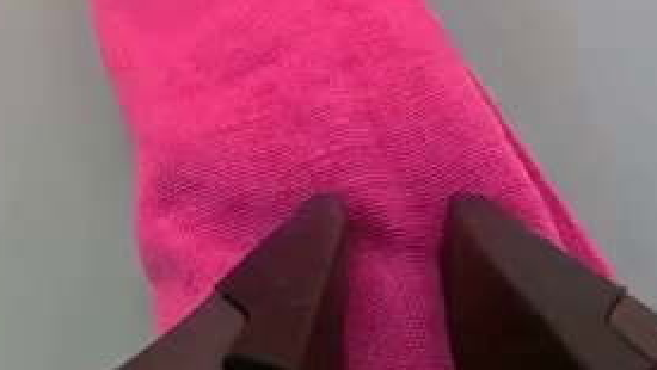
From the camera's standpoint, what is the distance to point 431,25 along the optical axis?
12.5 cm

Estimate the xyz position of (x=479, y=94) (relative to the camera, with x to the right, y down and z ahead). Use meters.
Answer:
(0.023, -0.014, 0.117)

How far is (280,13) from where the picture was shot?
0.126 m

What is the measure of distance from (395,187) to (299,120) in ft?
0.058

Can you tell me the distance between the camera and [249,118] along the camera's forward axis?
0.118 meters

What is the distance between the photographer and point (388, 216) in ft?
0.360

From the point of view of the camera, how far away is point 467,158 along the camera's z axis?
111mm

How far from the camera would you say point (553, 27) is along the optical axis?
158mm

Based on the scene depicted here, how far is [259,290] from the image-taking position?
7.7 cm

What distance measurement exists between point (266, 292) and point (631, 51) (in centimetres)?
10.9

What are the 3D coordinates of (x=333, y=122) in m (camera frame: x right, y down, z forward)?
(0.001, -0.009, 0.114)

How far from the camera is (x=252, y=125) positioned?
4.62 inches

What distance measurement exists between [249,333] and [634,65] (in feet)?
0.374

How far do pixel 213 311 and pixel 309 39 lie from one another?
6.2 cm

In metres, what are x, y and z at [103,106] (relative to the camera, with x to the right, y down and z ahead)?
(-0.050, -0.018, 0.169)

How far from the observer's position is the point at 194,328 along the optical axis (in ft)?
0.227

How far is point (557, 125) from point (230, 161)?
2.73 inches

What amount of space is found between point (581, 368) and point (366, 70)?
63mm
